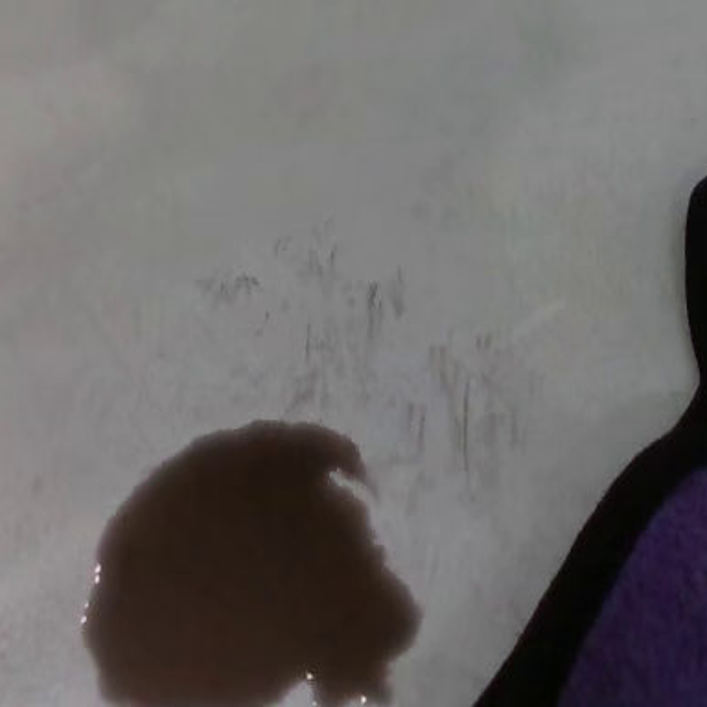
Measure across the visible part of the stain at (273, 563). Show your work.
Physical size ≈ 5.2 cm
Edges: (96, 563), (387, 563)
Size in pixels = 387 - 96 = 291 px
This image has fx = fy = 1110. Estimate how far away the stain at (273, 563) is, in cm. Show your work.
Depth = focal length * physical size / size in pixels = 1110 * 5.2 / 291 = 19.8 cm
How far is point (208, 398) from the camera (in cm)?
21.4
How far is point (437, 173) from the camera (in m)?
0.233
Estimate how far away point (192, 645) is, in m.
0.197
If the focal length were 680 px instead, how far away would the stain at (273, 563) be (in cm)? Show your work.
Depth = focal length * physical size / size in pixels = 680 * 5.2 / 291 = 12.2 cm
